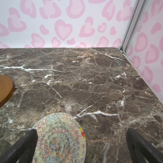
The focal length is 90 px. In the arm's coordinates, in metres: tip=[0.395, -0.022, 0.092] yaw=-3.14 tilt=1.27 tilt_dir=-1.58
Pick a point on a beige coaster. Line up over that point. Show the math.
Beige coaster: at (59, 138)
Going straight down, the gripper lands at: (78, 151)
Offset right in the picture: about -0.034 m
Offset up in the picture: about 0.018 m
Picture right, in the arm's axes = (cos(yaw), sin(yaw)) = (cos(-3.14), sin(-3.14)) = (-1.000, -0.002)
Picture up, in the arm's axes = (-sin(yaw), cos(yaw)) = (0.002, -1.000)
Move = offset right * picture right + offset up * picture up = -0.034 * (-1.000, -0.002) + 0.018 * (0.002, -1.000) = (0.034, -0.018) m
Target = tip + move = (0.395, -0.022) + (0.034, -0.018) = (0.429, -0.040) m
Distance to move = sqrt(0.034^2 + (-0.018)^2) = 0.038 m
Already lined up (within 0.02 m)? 0.038 >= 0.02, so no
